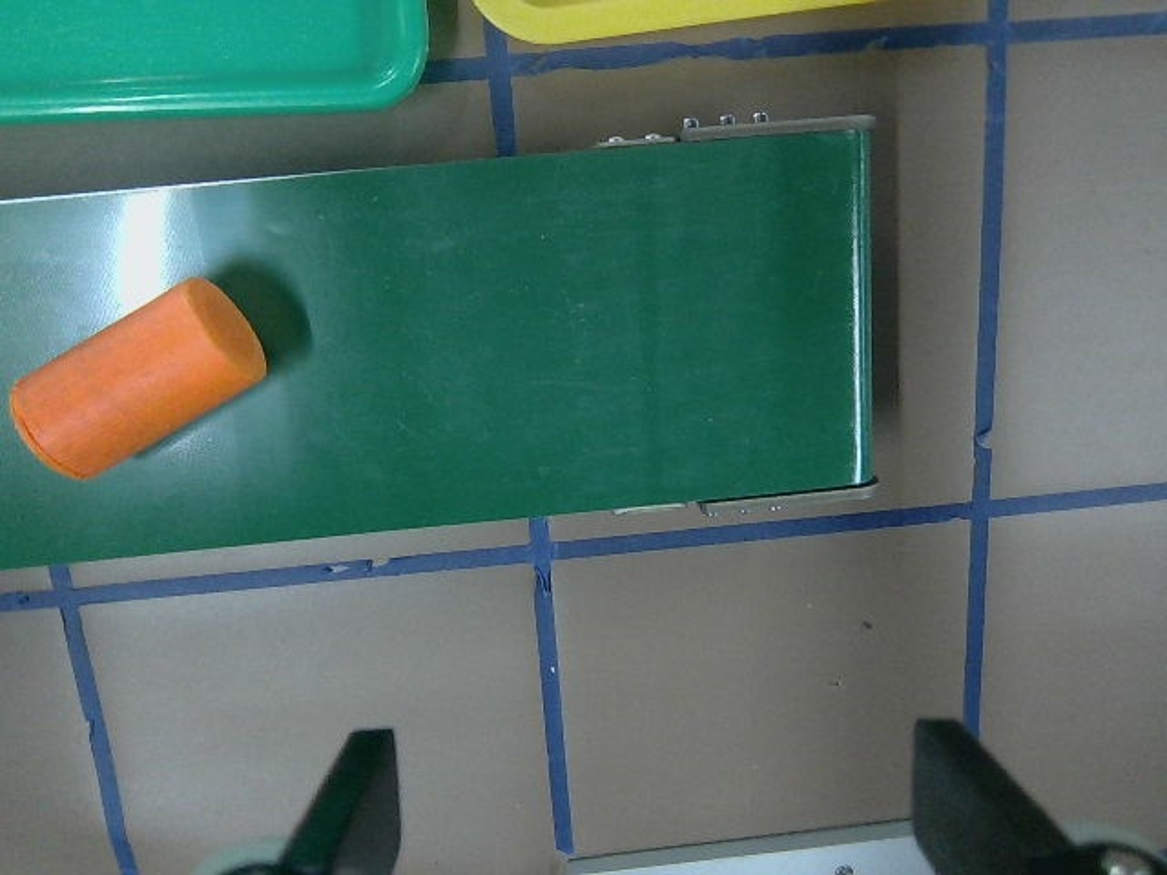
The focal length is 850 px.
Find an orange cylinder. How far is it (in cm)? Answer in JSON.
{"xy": [185, 354], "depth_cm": 32.6}
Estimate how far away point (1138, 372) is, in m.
0.45
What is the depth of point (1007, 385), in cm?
44.3
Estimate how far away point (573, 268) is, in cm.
34.7
